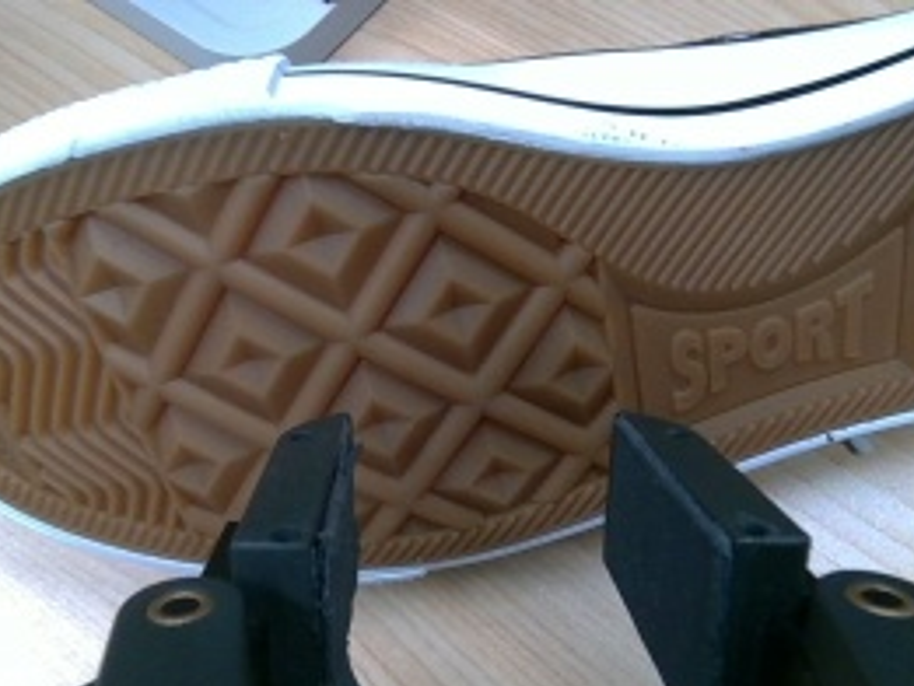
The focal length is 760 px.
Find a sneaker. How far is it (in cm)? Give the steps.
Location: (793, 239)
Edge pixels: (499, 65), (538, 540)
Size in pixels = √((538 − 499)² + (540 − 65)²) = 477 px
True size ≈ 8.2 cm
Depth = focal length × true size / size in pixels = 760 × 8.2 / 477 = 13.1 cm
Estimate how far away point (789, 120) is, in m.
0.114
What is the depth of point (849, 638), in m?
0.064
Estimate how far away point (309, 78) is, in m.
0.109
